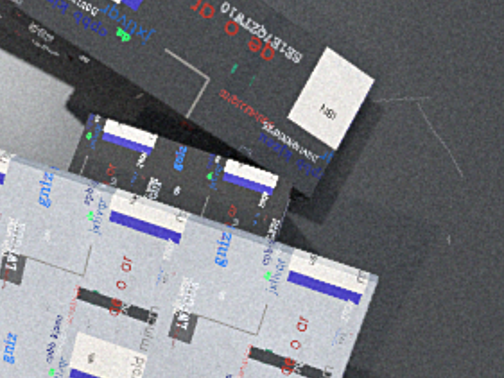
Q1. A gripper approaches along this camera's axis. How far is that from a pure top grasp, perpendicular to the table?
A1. 14°

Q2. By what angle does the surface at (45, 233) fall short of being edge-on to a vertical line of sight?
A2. 57°

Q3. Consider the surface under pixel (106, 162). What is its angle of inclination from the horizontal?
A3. 0°

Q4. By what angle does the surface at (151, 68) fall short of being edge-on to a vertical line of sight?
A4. 68°

